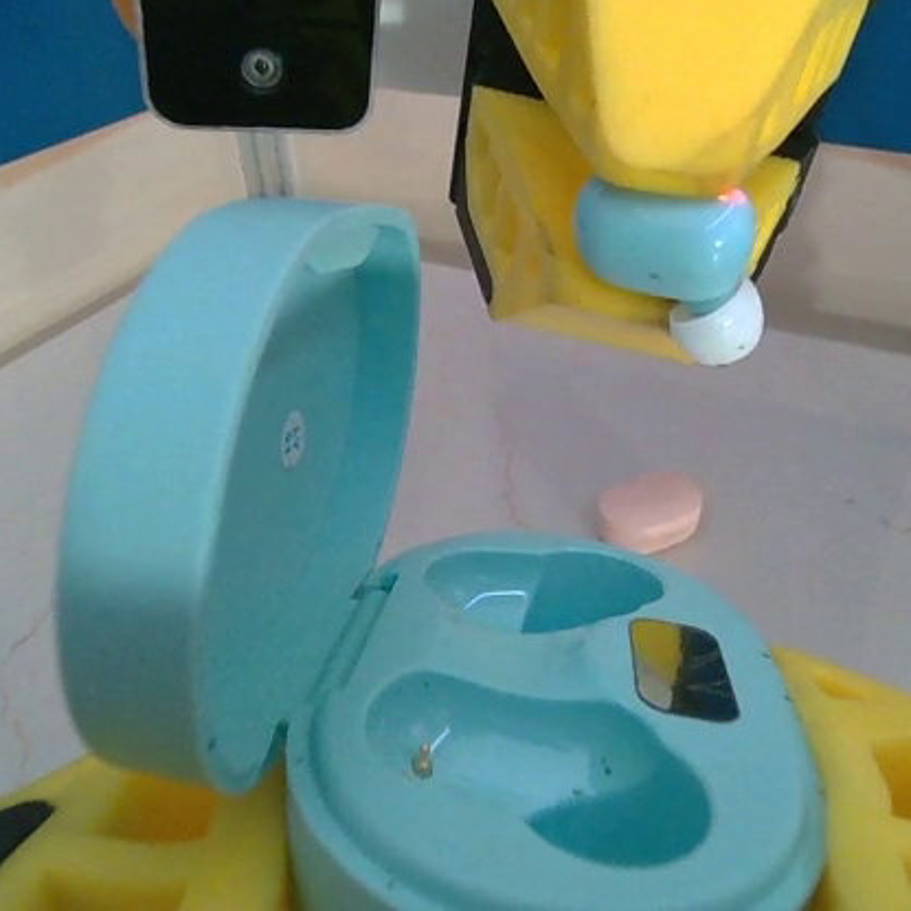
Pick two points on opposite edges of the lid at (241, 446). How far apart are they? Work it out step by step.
Real size ≈ 3.8 cm
Edge pixels: (159, 770), (304, 202)
Apparent size = √((304 − 159)² + (770 − 202)²) = 586 px
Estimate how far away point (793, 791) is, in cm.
6.0
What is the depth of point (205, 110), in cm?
15.8
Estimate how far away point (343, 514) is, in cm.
8.9
